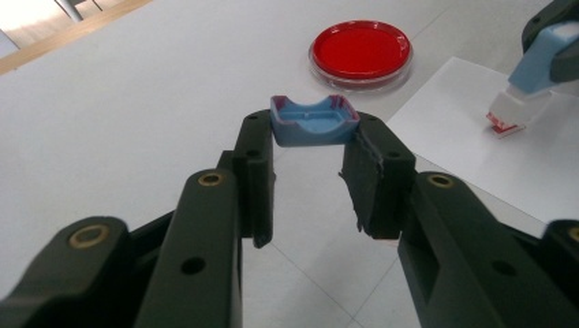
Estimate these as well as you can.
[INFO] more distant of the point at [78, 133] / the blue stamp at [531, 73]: point at [78, 133]
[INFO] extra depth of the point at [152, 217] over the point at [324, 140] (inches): 2.8
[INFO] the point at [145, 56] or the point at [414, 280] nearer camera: point at [414, 280]
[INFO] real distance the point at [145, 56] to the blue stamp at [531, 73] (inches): 12.0
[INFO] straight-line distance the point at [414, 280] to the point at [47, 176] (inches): 9.4
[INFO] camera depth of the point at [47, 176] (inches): 8.1
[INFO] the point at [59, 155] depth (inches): 8.5
